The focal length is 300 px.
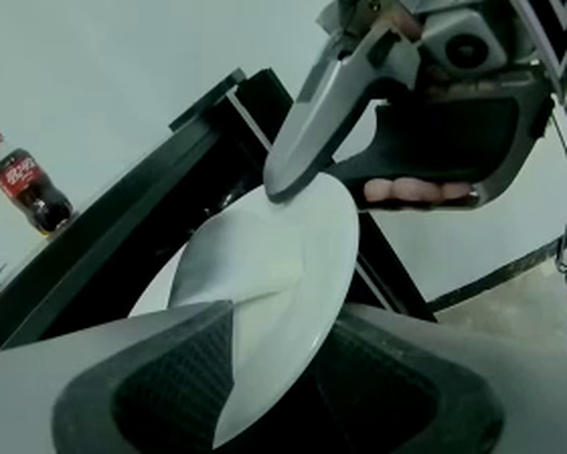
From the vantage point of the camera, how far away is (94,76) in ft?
2.014

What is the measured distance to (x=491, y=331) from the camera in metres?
0.885

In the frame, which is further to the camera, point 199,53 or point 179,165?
point 199,53

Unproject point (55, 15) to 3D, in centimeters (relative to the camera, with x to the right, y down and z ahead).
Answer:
(-57.0, -49.5, 52.5)

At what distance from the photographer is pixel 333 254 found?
10.9 centimetres

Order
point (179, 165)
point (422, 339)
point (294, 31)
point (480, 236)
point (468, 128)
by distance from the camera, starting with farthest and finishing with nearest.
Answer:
1. point (480, 236)
2. point (294, 31)
3. point (179, 165)
4. point (468, 128)
5. point (422, 339)

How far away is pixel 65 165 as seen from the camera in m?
0.683

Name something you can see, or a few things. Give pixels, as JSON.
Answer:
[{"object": "plate", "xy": [280, 290]}]

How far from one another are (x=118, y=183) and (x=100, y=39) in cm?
63.0

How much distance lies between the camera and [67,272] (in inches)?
6.52

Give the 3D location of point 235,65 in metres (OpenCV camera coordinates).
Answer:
(-0.104, -0.348, 0.597)

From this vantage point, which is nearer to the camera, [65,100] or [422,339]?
[422,339]

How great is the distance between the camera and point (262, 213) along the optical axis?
0.150m

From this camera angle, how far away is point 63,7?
0.516 m

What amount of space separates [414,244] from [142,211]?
2.689 feet

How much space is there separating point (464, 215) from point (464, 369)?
889 millimetres

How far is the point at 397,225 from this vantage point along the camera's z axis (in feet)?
2.745

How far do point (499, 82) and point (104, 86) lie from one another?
2.618ft
